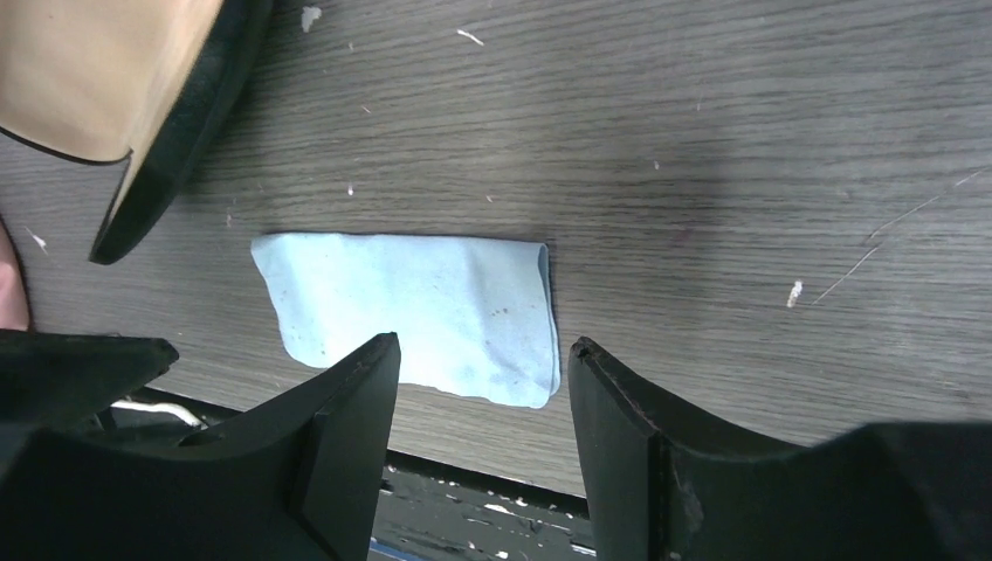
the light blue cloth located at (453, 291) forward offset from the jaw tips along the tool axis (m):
0.04
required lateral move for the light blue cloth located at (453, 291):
left
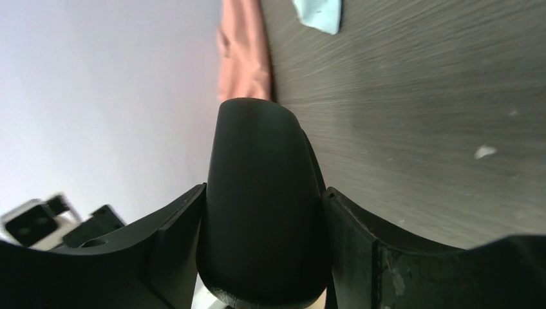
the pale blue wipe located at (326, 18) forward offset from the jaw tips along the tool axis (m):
0.19
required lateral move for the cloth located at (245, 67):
left
